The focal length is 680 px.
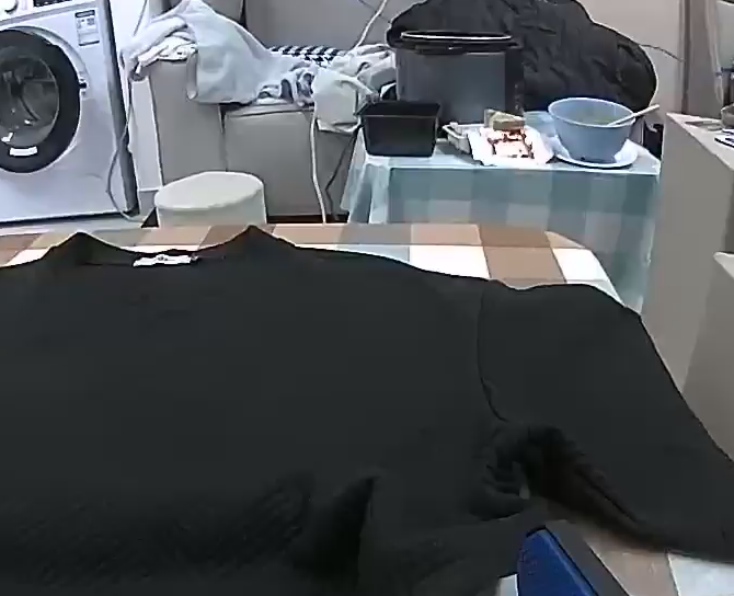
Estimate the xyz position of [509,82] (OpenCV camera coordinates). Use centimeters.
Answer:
(32.1, -46.1, 138.6)

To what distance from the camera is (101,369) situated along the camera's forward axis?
39.3 cm

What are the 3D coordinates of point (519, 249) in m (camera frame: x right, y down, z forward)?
(0.142, -0.045, 0.610)

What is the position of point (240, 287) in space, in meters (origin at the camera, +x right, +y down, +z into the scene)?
(-0.094, -0.008, 0.497)

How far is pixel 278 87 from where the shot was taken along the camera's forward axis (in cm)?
182.4

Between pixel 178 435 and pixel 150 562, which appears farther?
pixel 178 435

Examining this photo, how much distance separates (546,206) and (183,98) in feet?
3.577

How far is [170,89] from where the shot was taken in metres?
1.783

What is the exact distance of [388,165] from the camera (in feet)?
3.986

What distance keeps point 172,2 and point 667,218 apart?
1.682 metres

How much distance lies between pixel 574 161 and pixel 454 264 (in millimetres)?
760

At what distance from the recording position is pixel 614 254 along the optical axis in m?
1.264

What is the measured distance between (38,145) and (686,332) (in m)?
1.933

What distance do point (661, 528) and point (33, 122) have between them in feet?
7.369

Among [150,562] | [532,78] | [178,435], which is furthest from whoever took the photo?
[532,78]

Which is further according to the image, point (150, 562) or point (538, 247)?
point (538, 247)

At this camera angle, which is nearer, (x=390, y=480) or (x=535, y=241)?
(x=390, y=480)

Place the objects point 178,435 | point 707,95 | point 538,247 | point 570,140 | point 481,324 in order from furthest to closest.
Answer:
point 707,95 → point 570,140 → point 538,247 → point 481,324 → point 178,435

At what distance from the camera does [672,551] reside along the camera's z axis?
0.283 m

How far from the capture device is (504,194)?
1.221 meters

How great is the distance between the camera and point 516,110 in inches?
55.80

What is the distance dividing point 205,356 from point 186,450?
9.7 cm

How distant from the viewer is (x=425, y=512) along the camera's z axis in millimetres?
270
